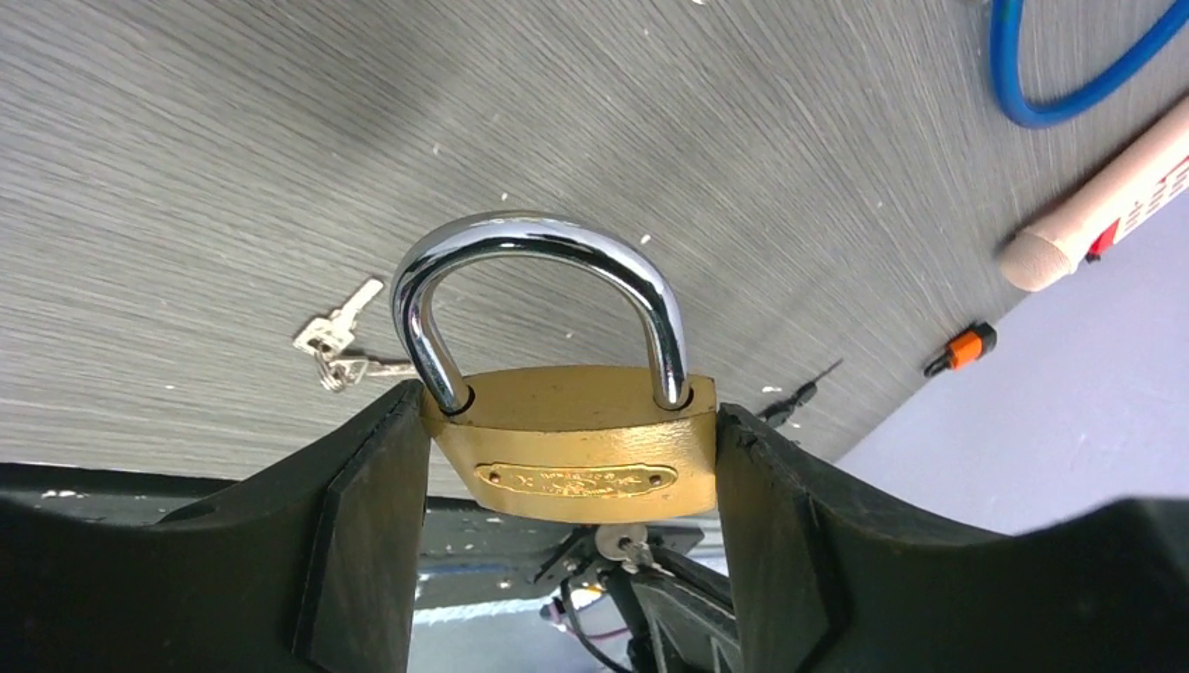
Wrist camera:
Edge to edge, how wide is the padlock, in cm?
Around 6 cm, I'd say.
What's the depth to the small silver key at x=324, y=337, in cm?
About 23 cm.
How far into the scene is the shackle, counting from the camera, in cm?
Approximately 11 cm.
